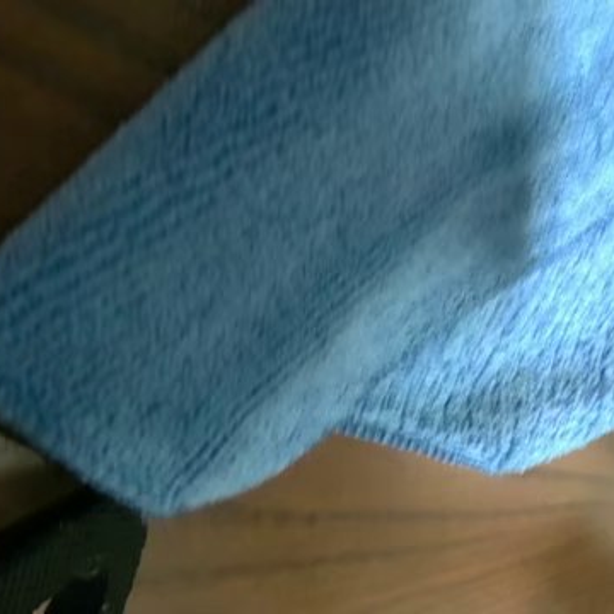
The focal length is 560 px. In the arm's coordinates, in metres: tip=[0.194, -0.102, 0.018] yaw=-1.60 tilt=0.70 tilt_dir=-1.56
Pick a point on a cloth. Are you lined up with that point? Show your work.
Cloth: at (393, 244)
Going straight down, the gripper lands at: (280, 409)
Gap right in the image ≈ 0.018 m
Gap up in the image ≈ 0.038 m
Image right, in the arm's axes = (cos(yaw), sin(yaw)) = (cos(-1.60), sin(-1.60)) = (-0.029, -1.000)
Image up, in the arm's axes = (-sin(yaw), cos(yaw)) = (1.000, -0.029)
Move = gap right × image right + gap up × image up = 0.018 × (-0.029, -1.000) + 0.038 × (1.000, -0.029) = (0.037, -0.019) m
Target = tip + move = (0.194, -0.102) + (0.037, -0.019) = (0.231, -0.121) m
Distance to move = √(0.037² + (-0.019)²) = 0.042 m
Lined up (within 0.02 m)? 0.042 ≥ 0.02, so no
